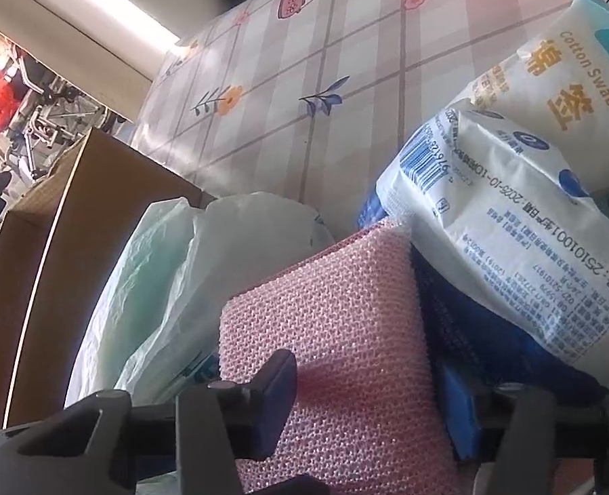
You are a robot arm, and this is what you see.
Question: Depth-wise, how much farther is pixel x=456, y=348 than pixel x=582, y=275, in meters? A rough figure will do.
Answer: 0.03

Question: Length of the straight line joining pixel x=582, y=275 and pixel x=396, y=223, in meters? A rough figure will do.
Answer: 0.07

Question: How far back from the lens is pixel x=276, y=248, in meters? A rough figure will do.
Answer: 0.26

Question: What's the depth of pixel x=116, y=228 in this frame, in meters? A rough figure will do.
Answer: 0.39

Question: closest to cam between pixel x=510, y=272 and pixel x=396, y=223?
Answer: pixel x=510, y=272

Question: the depth at pixel x=505, y=37, in meters? A rough figure will do.
Answer: 0.28

